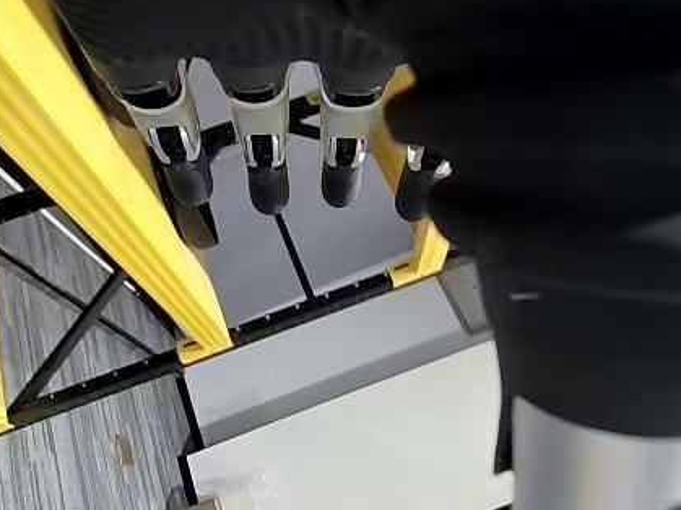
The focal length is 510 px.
<question>From the camera's point of view, which is nearer: the spot at pixel (98, 198) or the spot at pixel (509, 367)?</question>
<answer>The spot at pixel (509, 367)</answer>
<question>What distance separates the spot at pixel (607, 458) from the camera? No need to be exact.</question>
<answer>6 cm</answer>
<question>From the camera, how far is the spot at pixel (537, 275)? No need to be exact.</question>
<answer>6 cm</answer>
<question>What's the camera's distance to the spot at pixel (431, 268)? No need to be exact.</question>
<answer>80 cm</answer>
